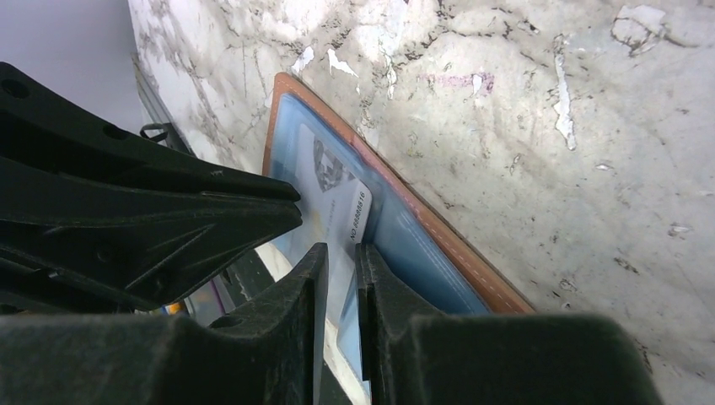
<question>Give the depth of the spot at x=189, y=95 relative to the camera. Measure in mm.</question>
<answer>339</answer>
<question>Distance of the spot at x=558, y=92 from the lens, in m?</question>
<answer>0.078</answer>
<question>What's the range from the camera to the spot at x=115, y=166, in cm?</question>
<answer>14.6</answer>
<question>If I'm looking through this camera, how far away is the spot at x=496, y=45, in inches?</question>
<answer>3.4</answer>
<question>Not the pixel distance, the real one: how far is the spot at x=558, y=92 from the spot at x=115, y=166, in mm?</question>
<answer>157</answer>
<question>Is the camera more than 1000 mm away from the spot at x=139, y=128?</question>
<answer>No.</answer>
